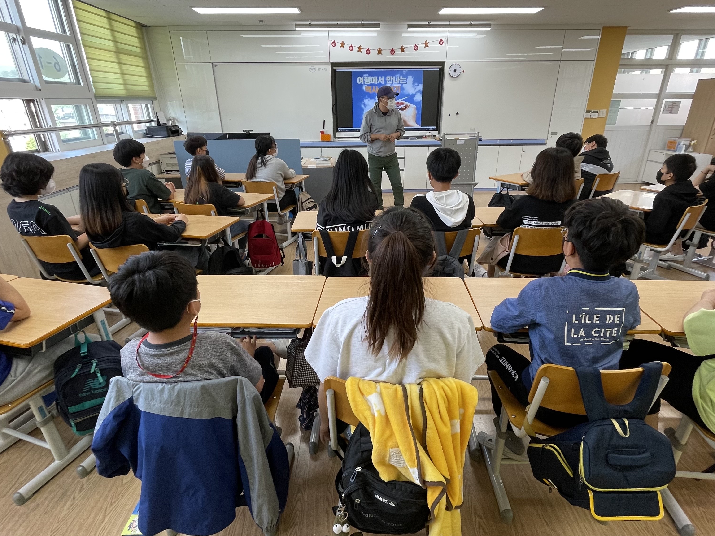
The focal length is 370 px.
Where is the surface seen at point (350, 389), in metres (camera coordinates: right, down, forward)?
(-0.02, 0.32, 0.97)

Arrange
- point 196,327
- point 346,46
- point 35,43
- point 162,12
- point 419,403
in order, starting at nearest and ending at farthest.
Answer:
point 419,403 → point 196,327 → point 35,43 → point 162,12 → point 346,46

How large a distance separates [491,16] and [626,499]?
5.87 metres

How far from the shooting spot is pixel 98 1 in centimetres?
428

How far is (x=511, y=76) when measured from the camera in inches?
228

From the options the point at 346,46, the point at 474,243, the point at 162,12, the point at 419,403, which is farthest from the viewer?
the point at 346,46

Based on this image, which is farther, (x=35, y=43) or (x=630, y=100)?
(x=630, y=100)

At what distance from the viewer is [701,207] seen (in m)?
2.71

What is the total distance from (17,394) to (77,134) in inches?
159

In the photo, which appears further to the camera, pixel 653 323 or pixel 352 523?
pixel 653 323

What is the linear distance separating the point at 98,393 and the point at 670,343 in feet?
7.16

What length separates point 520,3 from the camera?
171 inches

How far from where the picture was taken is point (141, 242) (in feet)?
7.39

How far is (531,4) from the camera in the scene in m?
4.39

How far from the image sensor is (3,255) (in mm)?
2938

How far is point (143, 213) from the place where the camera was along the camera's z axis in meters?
2.49

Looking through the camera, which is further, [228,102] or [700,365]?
[228,102]

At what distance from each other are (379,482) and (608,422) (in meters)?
0.68

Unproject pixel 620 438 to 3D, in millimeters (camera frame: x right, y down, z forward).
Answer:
(754, 486, 1048)

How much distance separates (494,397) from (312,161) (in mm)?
4384

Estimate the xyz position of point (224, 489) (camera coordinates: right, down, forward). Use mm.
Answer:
(-381, 640, 1084)

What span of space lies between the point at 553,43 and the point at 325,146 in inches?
152

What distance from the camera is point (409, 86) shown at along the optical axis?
5.88 meters
